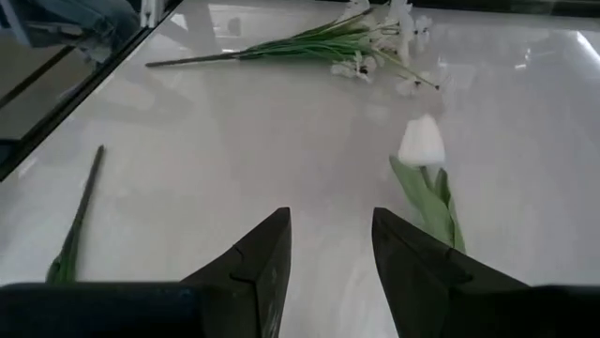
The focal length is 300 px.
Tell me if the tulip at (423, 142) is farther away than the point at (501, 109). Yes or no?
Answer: No.
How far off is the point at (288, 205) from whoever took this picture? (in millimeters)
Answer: That's 228 mm.
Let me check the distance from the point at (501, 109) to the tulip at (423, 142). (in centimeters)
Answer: Around 12.7 cm, point to point.
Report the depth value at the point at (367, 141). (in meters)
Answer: It's 0.267 m away.
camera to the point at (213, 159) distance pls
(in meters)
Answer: 0.258 m, roughly.
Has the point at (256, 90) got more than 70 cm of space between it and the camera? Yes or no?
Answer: No.
